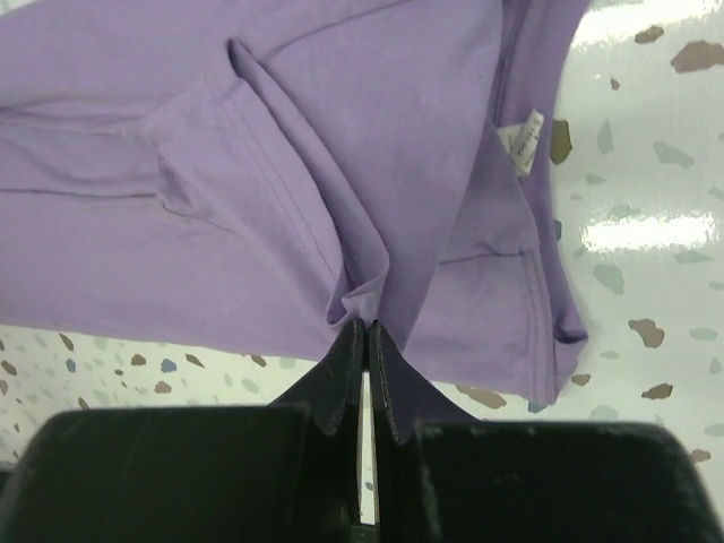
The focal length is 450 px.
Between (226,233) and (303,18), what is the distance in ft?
0.453

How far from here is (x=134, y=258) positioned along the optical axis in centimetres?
33.0

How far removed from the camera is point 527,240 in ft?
0.741

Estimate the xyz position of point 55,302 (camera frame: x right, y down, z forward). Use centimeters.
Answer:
(-26.6, 2.0, 37.1)

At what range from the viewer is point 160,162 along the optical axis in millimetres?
286

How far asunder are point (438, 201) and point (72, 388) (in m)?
0.402

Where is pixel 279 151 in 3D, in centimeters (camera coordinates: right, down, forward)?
(-5.0, -7.0, 24.2)

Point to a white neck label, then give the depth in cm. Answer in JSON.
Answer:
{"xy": [522, 141], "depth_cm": 21.3}

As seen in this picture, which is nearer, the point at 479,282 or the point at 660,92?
the point at 660,92

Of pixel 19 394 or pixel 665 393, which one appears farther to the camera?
pixel 19 394

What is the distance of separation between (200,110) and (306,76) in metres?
0.071

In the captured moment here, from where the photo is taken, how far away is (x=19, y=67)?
0.296 meters

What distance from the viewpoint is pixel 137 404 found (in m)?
0.394

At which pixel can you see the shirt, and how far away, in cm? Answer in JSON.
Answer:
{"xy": [283, 170], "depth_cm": 24.3}

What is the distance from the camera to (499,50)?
0.197m

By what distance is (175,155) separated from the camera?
0.899 ft

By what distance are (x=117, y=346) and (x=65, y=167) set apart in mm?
149

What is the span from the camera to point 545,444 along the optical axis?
3.2cm

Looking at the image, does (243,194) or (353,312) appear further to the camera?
(243,194)
